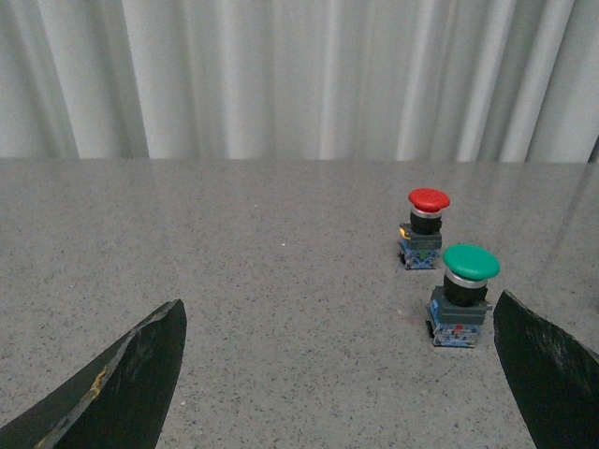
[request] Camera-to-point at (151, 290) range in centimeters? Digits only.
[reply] 34
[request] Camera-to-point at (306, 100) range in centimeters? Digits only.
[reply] 63
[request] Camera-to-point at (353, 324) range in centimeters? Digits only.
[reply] 31
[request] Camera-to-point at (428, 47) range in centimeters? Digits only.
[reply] 58
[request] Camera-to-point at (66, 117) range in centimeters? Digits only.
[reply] 63
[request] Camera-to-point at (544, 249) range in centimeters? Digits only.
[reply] 42
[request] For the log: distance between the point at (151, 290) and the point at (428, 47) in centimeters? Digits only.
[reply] 53
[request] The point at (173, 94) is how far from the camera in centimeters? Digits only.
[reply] 62
